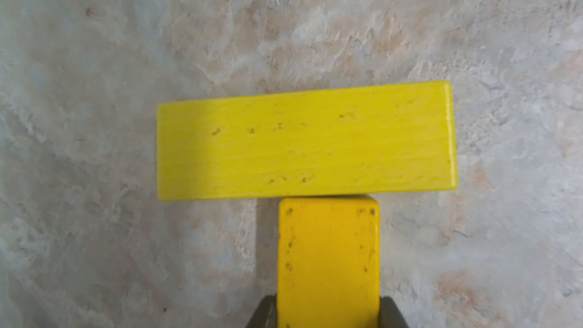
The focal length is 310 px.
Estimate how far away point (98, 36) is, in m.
0.108
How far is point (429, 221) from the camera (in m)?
0.093
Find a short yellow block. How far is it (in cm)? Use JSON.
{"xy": [328, 249], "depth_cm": 8.2}
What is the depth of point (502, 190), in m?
0.091
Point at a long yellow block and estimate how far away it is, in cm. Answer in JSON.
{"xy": [306, 140], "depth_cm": 8.6}
